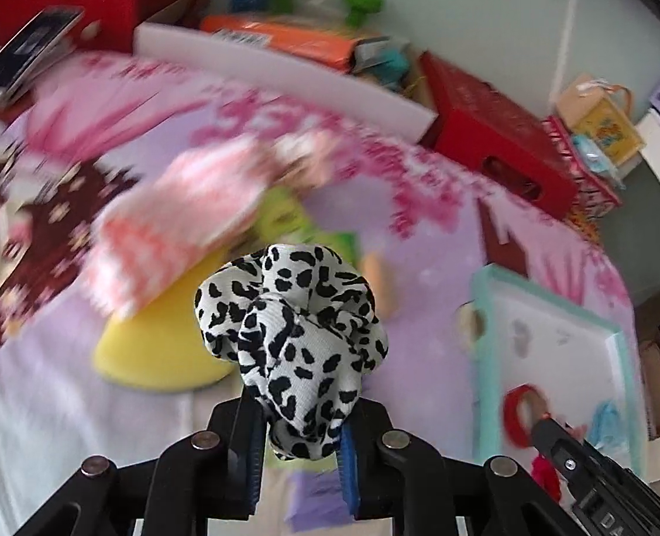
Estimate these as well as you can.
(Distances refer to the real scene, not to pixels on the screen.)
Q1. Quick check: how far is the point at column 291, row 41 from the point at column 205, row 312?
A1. 434 mm

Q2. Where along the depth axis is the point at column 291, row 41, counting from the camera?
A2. 404 mm

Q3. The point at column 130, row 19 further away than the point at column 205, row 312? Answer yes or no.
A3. Yes

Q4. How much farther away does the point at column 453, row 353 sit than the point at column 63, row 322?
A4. 112 mm

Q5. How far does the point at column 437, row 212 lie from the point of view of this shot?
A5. 391 mm

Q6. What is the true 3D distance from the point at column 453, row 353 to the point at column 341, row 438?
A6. 235 mm

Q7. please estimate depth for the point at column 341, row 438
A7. 89 mm

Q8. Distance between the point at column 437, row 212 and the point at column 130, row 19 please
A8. 462 mm

